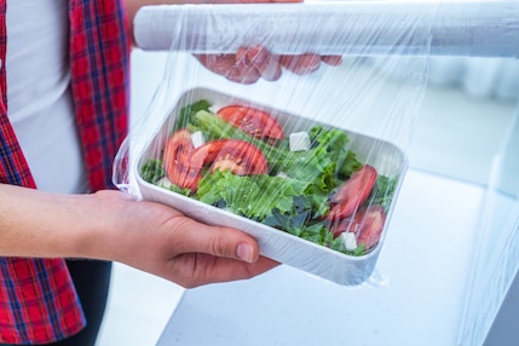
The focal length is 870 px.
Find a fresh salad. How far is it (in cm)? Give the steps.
Location: (276, 174)
Edges: (165, 140), (385, 213)
Apparent size = √((385 − 165)² + (213 − 140)²) = 232 px
Physical size ≈ 17.4 cm
Depth = focal length × physical size / apparent size = 870 × 17.4 / 232 = 65.2 cm
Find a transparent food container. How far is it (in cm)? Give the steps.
Location: (261, 231)
Edges: (143, 149), (385, 229)
Apparent size = √((385 − 143)² + (229 − 149)²) = 255 px
Physical size ≈ 18.3 cm
Depth = focal length × physical size / apparent size = 870 × 18.3 / 255 = 62.4 cm
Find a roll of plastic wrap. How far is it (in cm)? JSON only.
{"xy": [341, 27], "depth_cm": 65.5}
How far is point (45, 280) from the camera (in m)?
0.726
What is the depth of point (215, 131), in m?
0.680
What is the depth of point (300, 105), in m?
0.696
